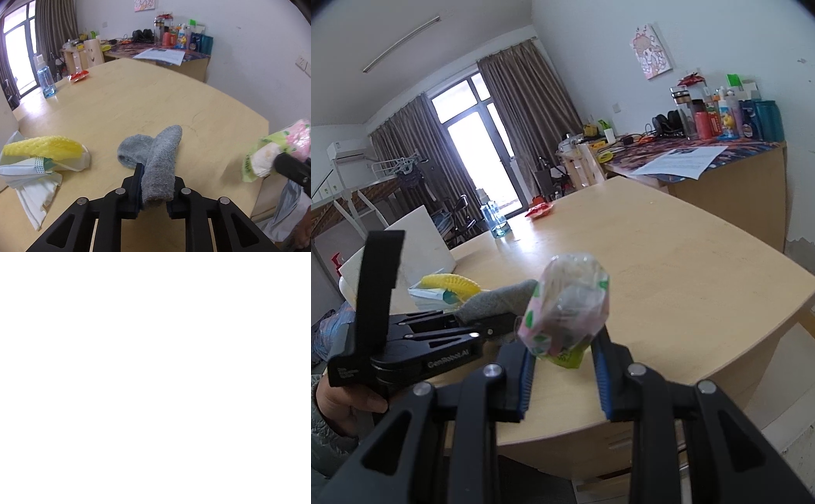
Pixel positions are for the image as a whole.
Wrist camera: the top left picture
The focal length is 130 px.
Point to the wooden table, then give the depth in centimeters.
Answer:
(151, 97), 25.0 centimeters

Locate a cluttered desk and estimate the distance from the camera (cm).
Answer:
(172, 49), 68.5 cm

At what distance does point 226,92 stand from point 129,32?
1213 mm

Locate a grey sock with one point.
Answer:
(151, 155)

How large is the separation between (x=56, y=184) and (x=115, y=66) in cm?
41.9

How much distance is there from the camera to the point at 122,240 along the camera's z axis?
7.9 centimetres

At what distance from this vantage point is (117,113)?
20.9 centimetres

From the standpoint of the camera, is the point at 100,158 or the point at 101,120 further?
the point at 101,120

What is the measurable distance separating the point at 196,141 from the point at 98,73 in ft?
1.176

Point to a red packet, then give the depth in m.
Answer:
(78, 75), 0.305 m

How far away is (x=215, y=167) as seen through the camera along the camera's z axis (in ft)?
0.471

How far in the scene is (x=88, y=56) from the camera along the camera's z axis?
0.819 m

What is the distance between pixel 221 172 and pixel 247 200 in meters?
0.053

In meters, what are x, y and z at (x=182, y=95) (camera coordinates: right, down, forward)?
(0.056, -0.065, 0.263)

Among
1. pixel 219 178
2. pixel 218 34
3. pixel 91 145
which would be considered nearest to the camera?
pixel 219 178

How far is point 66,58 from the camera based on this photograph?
1691mm

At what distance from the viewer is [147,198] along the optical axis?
6.9 centimetres

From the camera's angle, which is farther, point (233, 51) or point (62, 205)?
point (233, 51)

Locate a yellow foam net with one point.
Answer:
(43, 148)

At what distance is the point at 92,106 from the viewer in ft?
0.734

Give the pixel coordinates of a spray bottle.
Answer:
[45,80]

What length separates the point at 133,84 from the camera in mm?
291

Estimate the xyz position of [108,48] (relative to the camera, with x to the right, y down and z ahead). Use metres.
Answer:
(-0.297, -0.505, 0.678)
